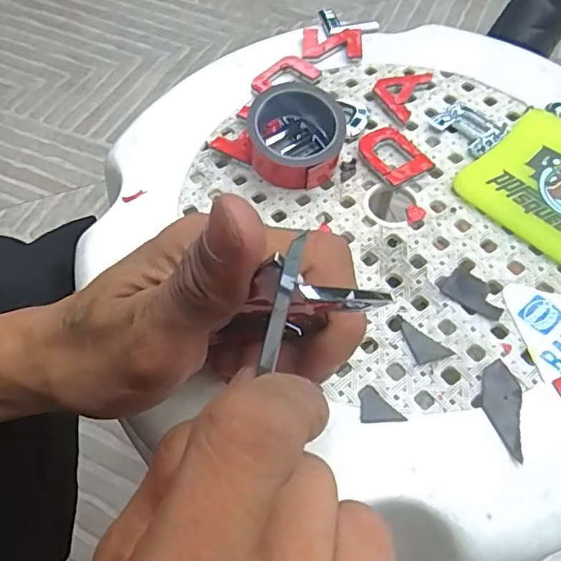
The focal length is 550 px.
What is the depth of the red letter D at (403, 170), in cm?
29.1
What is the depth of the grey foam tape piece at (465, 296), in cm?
24.9
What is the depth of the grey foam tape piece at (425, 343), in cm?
23.6
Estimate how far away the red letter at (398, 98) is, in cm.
31.6
